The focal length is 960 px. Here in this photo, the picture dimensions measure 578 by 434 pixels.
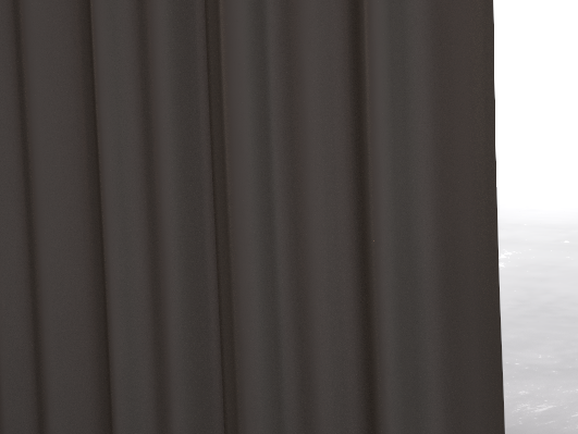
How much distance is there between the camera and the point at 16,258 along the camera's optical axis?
31.5 inches

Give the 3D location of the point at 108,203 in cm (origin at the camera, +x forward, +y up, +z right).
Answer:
(75, 1, -14)

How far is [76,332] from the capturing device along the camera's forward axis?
0.80 metres

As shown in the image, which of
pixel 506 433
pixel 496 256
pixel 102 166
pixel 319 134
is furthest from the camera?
pixel 506 433

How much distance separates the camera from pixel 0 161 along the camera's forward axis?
79 cm

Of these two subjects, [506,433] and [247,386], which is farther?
[506,433]

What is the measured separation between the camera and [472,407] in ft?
2.16

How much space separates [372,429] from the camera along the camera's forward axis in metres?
0.70

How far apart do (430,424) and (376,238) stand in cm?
14

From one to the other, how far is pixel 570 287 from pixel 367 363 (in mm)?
3736

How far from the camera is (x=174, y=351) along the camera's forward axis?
76cm

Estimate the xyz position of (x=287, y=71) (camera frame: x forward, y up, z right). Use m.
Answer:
(0.68, 0.10, 0.00)

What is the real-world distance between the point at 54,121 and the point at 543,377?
8.46ft

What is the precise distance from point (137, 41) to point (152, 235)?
149mm

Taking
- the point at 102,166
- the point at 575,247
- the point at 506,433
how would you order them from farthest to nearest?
the point at 575,247, the point at 506,433, the point at 102,166

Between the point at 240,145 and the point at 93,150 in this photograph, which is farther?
the point at 93,150

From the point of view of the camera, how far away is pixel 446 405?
2.21 ft

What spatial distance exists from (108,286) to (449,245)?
273 mm

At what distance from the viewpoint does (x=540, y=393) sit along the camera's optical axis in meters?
2.94

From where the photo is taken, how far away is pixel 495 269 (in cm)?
61

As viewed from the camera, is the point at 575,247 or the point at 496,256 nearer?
the point at 496,256

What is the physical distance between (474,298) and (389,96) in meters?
0.15

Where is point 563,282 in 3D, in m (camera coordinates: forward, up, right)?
(4.33, -0.30, 1.25)
